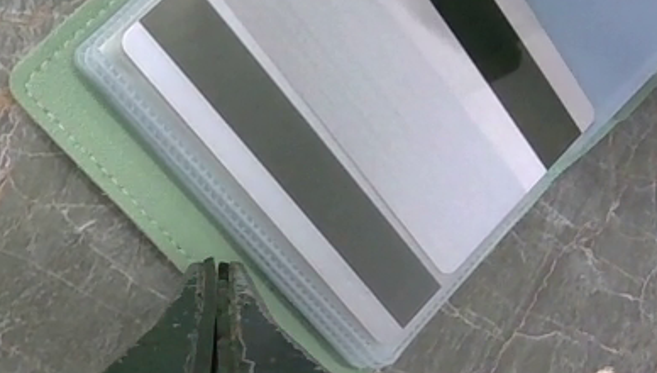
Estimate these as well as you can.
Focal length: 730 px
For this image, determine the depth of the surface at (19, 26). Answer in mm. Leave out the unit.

136

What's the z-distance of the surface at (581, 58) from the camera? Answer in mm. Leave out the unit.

176

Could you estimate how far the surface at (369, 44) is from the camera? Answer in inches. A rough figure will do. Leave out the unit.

6

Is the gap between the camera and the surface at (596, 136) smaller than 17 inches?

yes

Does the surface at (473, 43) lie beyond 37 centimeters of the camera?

no

